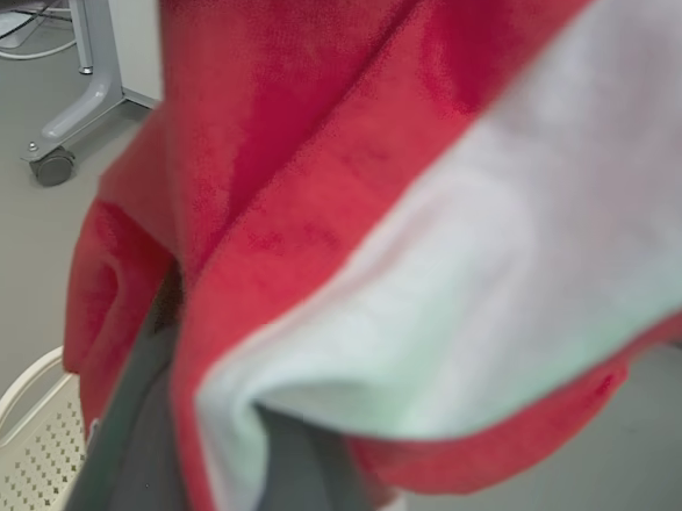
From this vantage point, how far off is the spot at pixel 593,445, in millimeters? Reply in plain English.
The distance from the camera to the spot at pixel 593,445 is 656 millimeters.
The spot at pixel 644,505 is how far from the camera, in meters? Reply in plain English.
The distance from the camera to the spot at pixel 644,505 is 0.626 meters.
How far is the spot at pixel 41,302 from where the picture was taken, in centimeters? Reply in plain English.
Along the camera's viewing axis, the spot at pixel 41,302 is 65.4 centimeters out.
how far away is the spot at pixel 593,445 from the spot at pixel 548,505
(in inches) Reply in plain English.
The segment joining the spot at pixel 548,505 and the spot at pixel 593,445 has a length of 3.5 inches.
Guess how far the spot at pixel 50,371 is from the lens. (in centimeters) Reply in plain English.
In camera coordinates, the spot at pixel 50,371 has a depth of 43.9 centimeters.
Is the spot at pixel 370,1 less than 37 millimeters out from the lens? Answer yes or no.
No.
